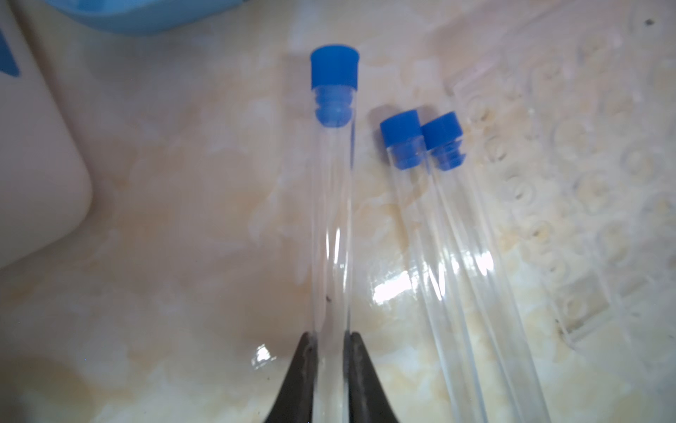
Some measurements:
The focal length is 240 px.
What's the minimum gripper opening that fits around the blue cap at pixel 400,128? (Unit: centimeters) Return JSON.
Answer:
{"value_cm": 1.4}
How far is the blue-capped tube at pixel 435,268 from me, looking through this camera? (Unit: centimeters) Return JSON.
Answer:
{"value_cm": 11.0}
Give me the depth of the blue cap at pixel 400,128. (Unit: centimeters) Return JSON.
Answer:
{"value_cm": 9.4}
